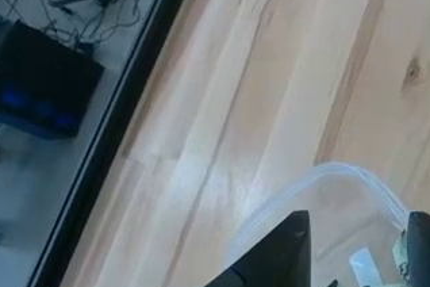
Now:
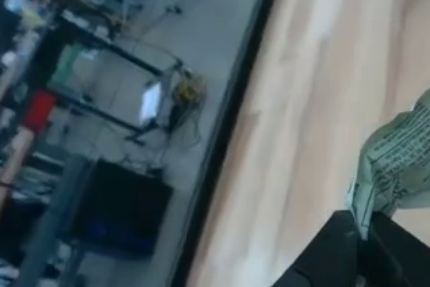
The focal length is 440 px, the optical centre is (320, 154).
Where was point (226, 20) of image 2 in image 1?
out of view
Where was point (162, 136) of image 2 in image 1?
[96, 7]
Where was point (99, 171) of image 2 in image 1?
[16, 35]
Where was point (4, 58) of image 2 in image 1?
out of view
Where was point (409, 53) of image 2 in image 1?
out of view
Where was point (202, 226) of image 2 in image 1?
[129, 116]
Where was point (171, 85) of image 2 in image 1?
out of view
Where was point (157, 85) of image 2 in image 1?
out of view
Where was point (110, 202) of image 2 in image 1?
[29, 72]
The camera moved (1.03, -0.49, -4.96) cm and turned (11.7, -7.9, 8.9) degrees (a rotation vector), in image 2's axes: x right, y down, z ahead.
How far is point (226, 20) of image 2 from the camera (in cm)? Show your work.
Match in image 1: out of view, so can't triangulate
Estimated depth ≈ 313.9 cm
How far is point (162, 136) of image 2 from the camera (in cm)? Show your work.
Match in image 1: (96, 7)
Lens distortion: small
Without the rotation = (96, 7) rotated by (-11.7, 7.9, -8.9) degrees = (163, 135)
Parallax in x = 163 − 162 = 1 px, too small to triangulate
Estimated depth ≈ 303.2 cm
